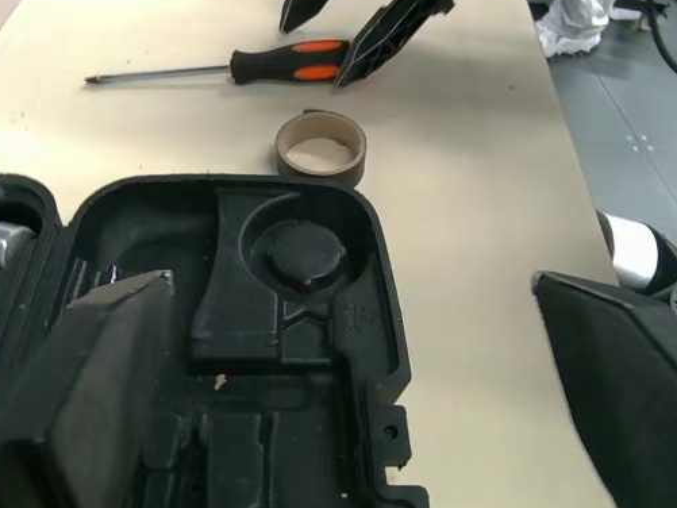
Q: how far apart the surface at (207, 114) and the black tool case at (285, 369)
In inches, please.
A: 7.1
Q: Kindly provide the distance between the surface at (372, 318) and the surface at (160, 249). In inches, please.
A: 4.1
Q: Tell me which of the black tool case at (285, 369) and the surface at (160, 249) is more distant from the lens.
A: surface at (160, 249)
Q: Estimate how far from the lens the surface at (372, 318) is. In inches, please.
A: 8.6
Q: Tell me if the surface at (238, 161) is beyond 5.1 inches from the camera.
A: Yes
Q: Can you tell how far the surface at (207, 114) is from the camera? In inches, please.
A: 12.7
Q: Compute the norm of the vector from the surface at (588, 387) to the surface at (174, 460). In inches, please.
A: 5.7
